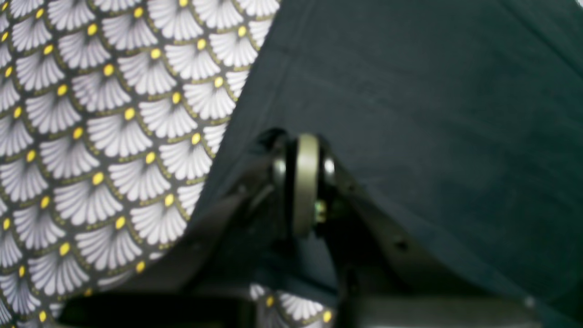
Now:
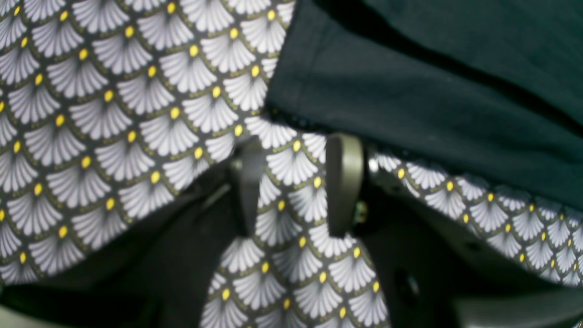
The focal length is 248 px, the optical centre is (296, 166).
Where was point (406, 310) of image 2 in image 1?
on the gripper
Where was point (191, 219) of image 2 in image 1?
on the gripper
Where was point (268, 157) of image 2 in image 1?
hidden
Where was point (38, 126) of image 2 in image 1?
out of view
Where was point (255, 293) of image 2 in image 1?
out of view
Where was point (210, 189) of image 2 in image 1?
on the gripper
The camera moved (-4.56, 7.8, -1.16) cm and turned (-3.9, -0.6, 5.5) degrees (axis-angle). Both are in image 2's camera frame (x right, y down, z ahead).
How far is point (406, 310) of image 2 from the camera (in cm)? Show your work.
Same point in image 1: it moves with the camera, so can't triangulate
Depth: about 7.0 cm
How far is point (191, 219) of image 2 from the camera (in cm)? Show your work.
Same point in image 1: it moves with the camera, so can't triangulate
Depth: about 7.0 cm
